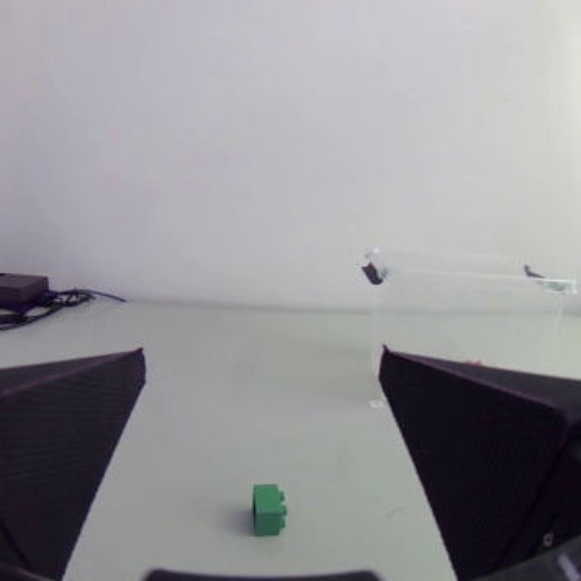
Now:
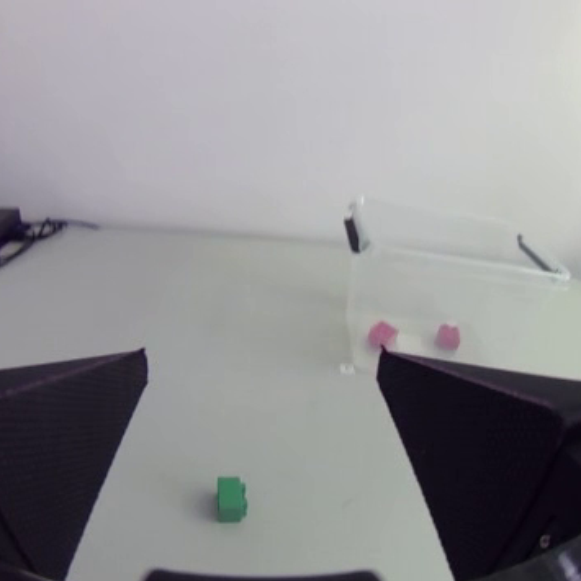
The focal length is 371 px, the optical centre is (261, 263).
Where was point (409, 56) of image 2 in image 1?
[407, 126]
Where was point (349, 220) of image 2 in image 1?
[367, 265]
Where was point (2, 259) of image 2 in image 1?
[29, 317]
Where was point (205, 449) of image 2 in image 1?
[237, 472]
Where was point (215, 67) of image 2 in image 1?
[235, 148]
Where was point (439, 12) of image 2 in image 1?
[429, 82]
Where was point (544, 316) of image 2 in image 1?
[564, 349]
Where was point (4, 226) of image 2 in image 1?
[32, 290]
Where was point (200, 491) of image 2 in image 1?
[235, 509]
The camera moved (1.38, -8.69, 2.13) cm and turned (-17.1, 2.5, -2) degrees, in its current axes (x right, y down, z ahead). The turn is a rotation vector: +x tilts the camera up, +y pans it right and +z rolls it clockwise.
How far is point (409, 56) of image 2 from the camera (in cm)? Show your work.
Match in image 1: (407, 126)
Lens distortion: too large to triangulate
Depth by eye ~ 60.3 cm
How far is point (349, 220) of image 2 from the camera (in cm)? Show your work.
Match in image 1: (367, 265)
Lens distortion: small
Corrected for the turn = (367, 265) rotated by (17.1, -2.5, 2) degrees = (356, 155)
Disparity in y = 155 - 220 = -65 px
Pixels from centre = 155 - 263 = -108 px
Depth = (focal length * move down - pixels from centre * move ahead) / disparity = (371 * (-8.69) - (-108) * 2.13) / (-65) = (-3223.99 - (-230.04)) / (-65) = -2993.95 / (-65) = 46.1 cm
